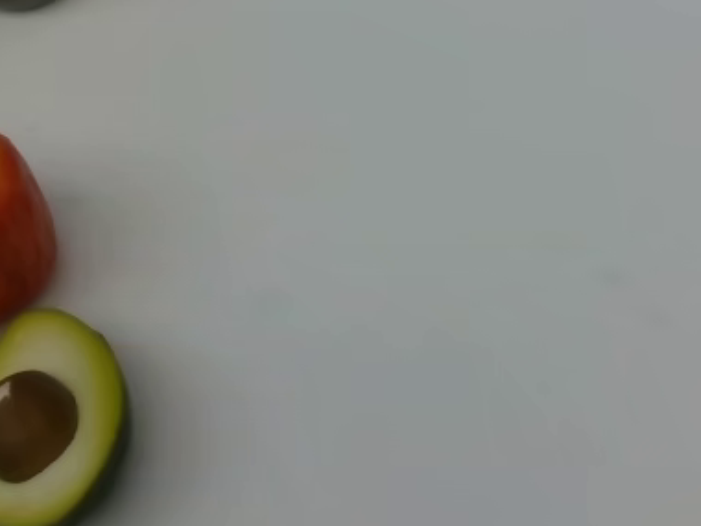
**In an upside-down mirrored copy of this picture, flipped only top to bottom, which half holds the halved avocado: left or right?**
left

**Suppose the image is mirrored so that its left and right trade places. Is the halved avocado then on the right or left side?**
right

